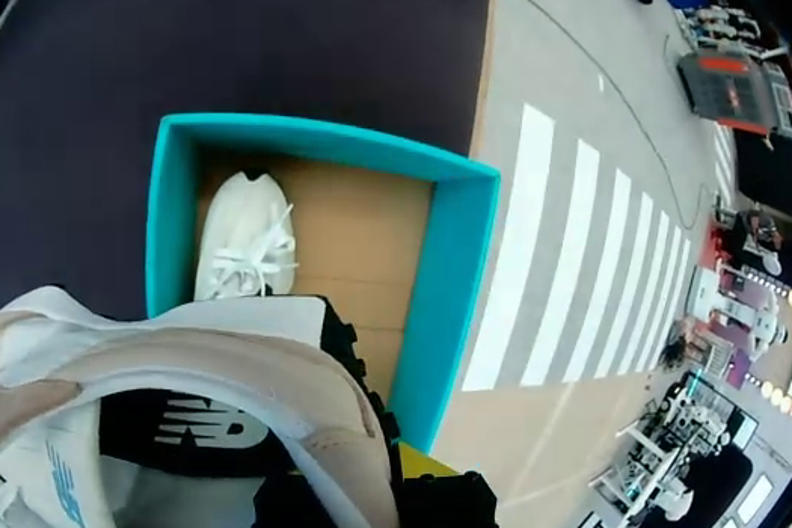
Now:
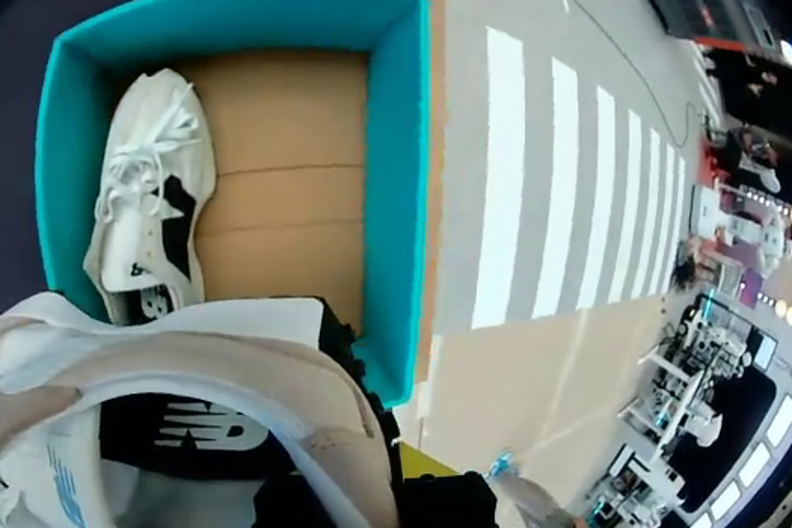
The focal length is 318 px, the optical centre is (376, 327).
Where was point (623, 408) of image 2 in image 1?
[596, 477]
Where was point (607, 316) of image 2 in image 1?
[591, 389]
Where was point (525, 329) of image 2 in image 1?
[512, 396]
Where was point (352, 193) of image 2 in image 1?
[399, 305]
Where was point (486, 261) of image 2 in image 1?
[485, 331]
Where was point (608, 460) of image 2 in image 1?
[574, 526]
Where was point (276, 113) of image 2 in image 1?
[352, 228]
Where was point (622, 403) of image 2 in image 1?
[595, 472]
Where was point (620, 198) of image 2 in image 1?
[621, 280]
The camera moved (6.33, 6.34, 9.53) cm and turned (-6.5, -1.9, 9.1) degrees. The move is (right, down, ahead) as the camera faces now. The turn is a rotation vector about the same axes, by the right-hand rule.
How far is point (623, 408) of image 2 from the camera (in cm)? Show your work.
Match in image 1: (596, 477)
Lens distortion: too large to triangulate
Estimated depth: about 304.3 cm
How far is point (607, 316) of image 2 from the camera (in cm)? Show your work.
Match in image 1: (591, 389)
Lens distortion: too large to triangulate
Estimated depth: about 196.9 cm
